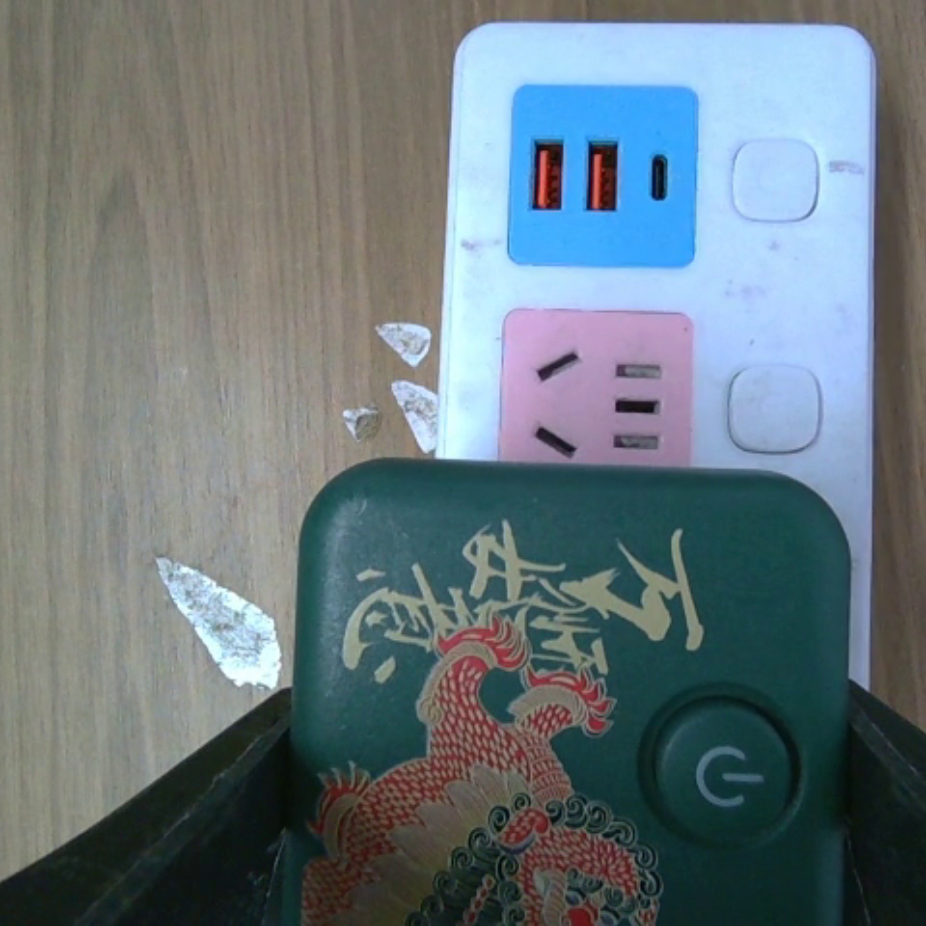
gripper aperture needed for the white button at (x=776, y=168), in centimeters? 1.5cm, roughly.
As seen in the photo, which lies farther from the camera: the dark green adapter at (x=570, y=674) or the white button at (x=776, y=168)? The white button is deeper.
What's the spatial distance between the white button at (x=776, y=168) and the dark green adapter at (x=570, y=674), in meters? It's about 0.104m.
